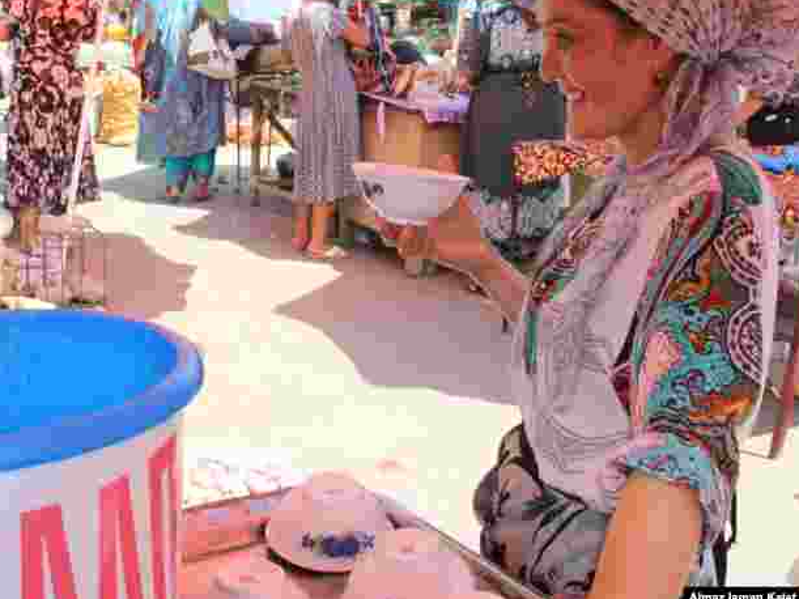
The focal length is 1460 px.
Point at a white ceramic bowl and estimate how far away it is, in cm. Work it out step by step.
Pixel: (327, 525)
Endpoints: (266, 538), (385, 510)
Apparent size = sqrt((385 - 266)**2 + (538 - 510)**2) = 122 px
Actual size ~ 15.7 cm
Distance = focal length * actual size / apparent size = 1460 * 15.7 / 122 = 187.9 cm
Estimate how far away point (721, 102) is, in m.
1.713
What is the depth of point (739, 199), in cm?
162.1
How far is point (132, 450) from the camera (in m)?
1.198
